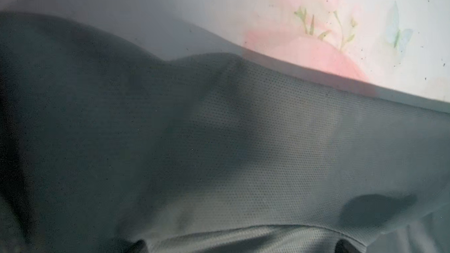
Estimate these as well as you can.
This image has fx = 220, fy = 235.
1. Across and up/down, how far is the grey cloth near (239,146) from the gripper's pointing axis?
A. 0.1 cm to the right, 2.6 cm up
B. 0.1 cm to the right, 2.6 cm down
A
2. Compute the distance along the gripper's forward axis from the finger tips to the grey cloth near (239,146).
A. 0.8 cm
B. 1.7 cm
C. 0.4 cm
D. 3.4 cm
D
